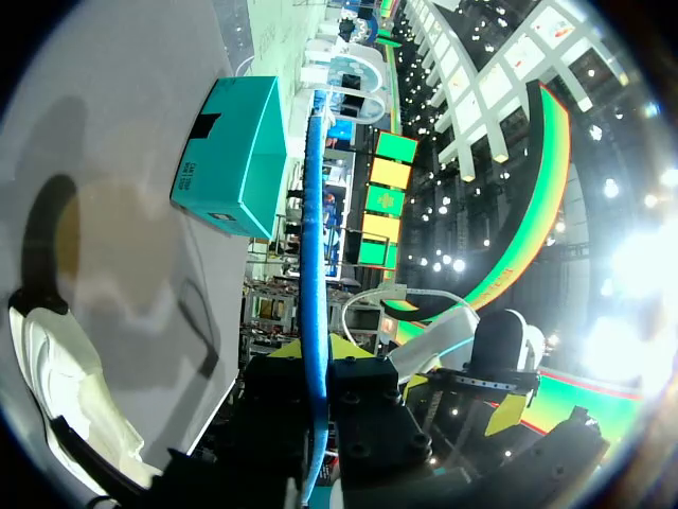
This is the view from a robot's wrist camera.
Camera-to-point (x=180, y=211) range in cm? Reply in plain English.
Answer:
Approximately 36 cm.
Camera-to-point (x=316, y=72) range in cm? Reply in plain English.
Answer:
Approximately 426 cm.
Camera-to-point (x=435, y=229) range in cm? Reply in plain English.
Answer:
Approximately 620 cm.
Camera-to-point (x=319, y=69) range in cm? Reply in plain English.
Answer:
Approximately 423 cm.
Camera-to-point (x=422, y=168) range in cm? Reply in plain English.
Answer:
Approximately 694 cm.
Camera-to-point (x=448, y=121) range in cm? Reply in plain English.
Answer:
Approximately 533 cm.
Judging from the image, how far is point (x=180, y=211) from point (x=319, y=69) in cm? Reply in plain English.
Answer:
About 598 cm, straight-line.
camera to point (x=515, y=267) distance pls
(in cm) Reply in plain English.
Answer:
Estimated at 320 cm.
